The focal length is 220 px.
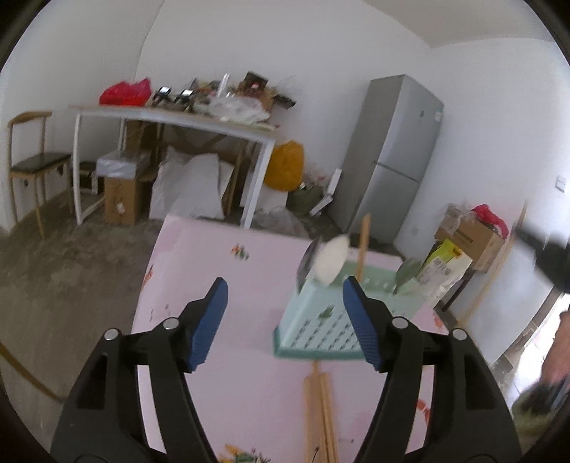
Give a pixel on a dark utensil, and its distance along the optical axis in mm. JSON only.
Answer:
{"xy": [306, 263], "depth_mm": 243}

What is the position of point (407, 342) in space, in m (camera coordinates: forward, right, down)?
(0.063, 0.044, 0.042)

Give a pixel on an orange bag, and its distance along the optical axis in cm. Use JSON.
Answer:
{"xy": [285, 165], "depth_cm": 170.1}

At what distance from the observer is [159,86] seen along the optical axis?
160.7 centimetres

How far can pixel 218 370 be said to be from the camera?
0.719 ft

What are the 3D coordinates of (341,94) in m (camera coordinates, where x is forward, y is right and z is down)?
(1.910, 0.573, -1.358)

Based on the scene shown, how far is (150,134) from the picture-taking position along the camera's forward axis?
4.994 feet

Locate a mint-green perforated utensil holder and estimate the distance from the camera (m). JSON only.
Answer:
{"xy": [321, 328], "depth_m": 0.242}

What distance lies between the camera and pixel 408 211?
1.985m

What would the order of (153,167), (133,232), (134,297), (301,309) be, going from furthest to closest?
(153,167)
(133,232)
(134,297)
(301,309)

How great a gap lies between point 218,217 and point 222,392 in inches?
56.43

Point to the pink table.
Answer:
(231, 285)

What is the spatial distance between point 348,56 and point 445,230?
1932 millimetres

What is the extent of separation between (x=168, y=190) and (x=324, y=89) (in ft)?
5.691

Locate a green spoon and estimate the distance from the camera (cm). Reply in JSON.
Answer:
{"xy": [406, 272], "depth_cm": 25.4}

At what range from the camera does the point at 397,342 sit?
6.7 centimetres

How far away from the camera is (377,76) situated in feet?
5.994

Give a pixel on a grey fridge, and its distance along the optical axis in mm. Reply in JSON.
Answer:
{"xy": [395, 153], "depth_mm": 1667}

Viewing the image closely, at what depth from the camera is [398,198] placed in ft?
6.192

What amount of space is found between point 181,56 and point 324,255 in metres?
2.427

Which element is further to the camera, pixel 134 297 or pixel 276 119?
pixel 276 119

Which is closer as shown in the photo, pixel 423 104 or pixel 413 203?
pixel 423 104

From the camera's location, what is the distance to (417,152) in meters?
1.687
